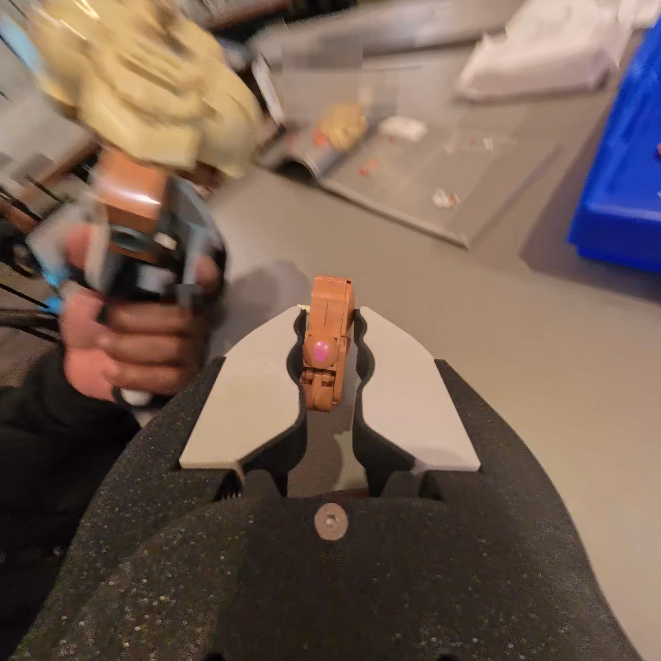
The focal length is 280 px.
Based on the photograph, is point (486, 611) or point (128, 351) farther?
point (128, 351)

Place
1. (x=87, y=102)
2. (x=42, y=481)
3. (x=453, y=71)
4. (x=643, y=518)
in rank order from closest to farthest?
(x=87, y=102) < (x=643, y=518) < (x=42, y=481) < (x=453, y=71)

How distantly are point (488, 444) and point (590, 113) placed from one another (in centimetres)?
33.2

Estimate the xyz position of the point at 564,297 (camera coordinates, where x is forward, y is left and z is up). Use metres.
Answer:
(0.176, -0.148, 0.021)

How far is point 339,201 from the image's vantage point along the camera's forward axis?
11.72 inches

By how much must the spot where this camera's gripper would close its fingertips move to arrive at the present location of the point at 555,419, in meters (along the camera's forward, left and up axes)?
(0.003, -0.120, -0.057)

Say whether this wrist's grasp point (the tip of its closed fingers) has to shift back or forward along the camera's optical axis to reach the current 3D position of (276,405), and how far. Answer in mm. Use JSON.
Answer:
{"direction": "back", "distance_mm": 67}

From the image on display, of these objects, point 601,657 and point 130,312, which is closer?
point 601,657

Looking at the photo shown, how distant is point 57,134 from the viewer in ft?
5.30

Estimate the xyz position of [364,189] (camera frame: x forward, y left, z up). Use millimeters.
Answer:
(286, -35, 145)

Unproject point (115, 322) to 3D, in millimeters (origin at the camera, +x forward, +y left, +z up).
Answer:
(179, 139, 5)

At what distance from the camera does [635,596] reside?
11.1 cm

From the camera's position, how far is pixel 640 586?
0.11 m

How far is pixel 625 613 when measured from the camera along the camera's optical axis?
0.11m

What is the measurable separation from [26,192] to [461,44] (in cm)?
182.3

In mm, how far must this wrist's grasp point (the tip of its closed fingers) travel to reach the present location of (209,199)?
359

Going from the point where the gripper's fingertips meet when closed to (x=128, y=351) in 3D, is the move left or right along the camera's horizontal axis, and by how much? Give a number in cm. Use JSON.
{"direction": "left", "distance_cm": 13.1}

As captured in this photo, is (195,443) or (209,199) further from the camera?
(209,199)

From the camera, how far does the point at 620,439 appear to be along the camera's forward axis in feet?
0.44

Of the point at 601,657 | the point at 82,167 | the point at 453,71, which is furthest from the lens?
the point at 82,167

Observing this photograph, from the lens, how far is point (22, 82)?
4.48 metres

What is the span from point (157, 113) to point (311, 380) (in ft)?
0.40

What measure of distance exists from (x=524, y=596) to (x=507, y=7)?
618mm

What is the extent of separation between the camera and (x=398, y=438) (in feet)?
0.23

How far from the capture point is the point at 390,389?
8.2cm

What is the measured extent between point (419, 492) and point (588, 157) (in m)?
0.29
